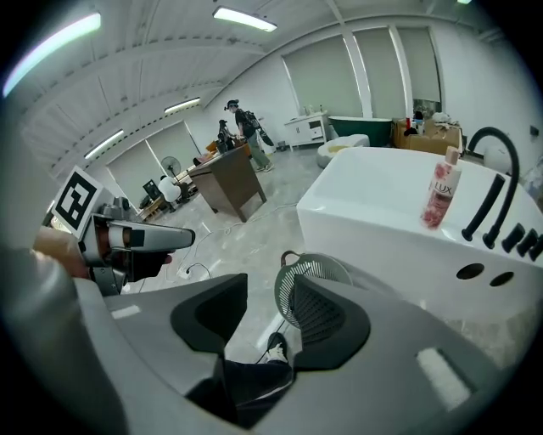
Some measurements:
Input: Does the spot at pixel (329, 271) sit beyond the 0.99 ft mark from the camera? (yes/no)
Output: yes
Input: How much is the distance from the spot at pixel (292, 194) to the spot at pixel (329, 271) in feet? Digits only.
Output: 3.7
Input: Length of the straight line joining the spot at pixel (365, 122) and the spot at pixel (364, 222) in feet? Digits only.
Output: 8.3
